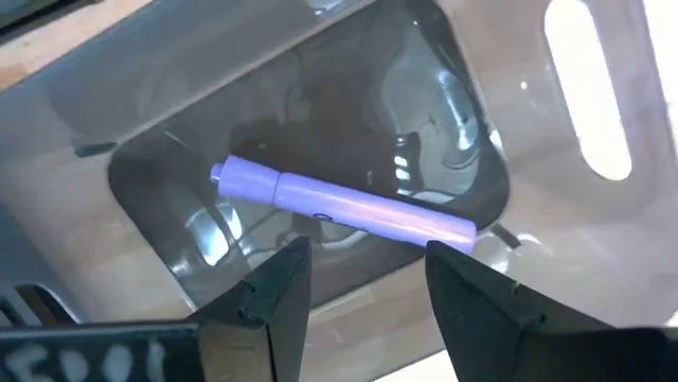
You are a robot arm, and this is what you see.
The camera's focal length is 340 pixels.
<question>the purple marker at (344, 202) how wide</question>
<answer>approx. 1.7 centimeters</answer>
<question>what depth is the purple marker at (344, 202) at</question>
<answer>approx. 15.6 centimeters</answer>
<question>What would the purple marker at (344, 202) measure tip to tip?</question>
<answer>approx. 12.9 centimeters</answer>
